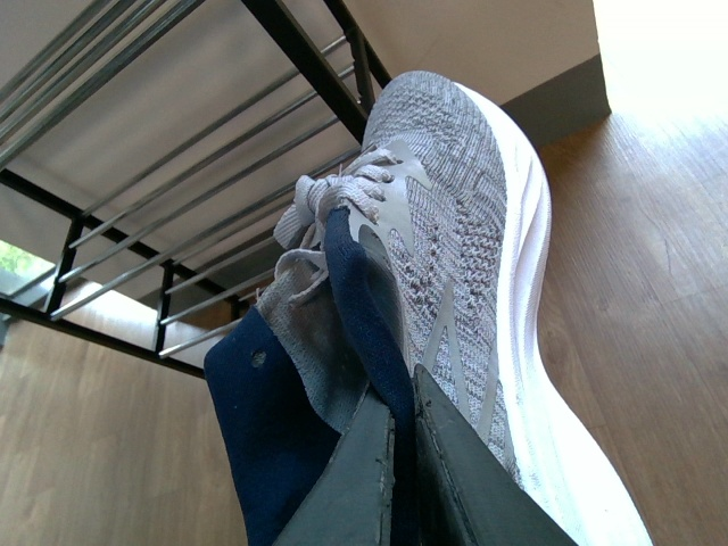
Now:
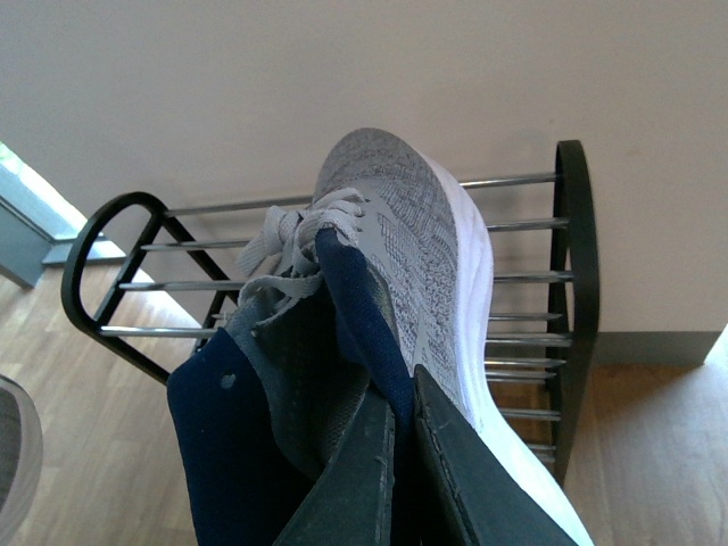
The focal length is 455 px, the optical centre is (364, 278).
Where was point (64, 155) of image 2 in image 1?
out of view
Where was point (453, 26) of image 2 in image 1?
out of view
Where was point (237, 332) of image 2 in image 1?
moved
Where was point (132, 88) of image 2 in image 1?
out of view
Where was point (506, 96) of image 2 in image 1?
out of view
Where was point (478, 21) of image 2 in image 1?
out of view
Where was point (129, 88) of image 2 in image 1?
out of view
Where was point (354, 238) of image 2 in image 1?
moved
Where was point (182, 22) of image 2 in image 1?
out of view
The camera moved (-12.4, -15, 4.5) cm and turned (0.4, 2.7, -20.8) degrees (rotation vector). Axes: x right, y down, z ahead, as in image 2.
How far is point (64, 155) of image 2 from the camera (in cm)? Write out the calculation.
In image 1: out of view, so can't triangulate
Estimated depth ≈ 56.7 cm
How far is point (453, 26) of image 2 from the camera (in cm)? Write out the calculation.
In image 1: out of view, so can't triangulate
Estimated depth ≈ 37.2 cm
